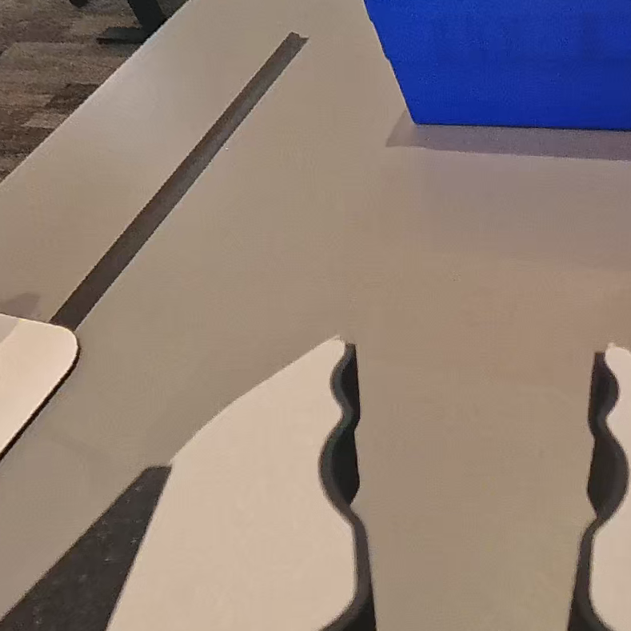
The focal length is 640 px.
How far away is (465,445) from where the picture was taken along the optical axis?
0.294 m

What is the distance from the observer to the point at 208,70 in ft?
2.107

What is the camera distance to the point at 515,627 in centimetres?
23.0

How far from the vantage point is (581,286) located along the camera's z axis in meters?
0.331

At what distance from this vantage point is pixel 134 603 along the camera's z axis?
7.5 centimetres

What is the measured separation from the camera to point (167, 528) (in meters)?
0.085

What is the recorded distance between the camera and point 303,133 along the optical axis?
524 millimetres
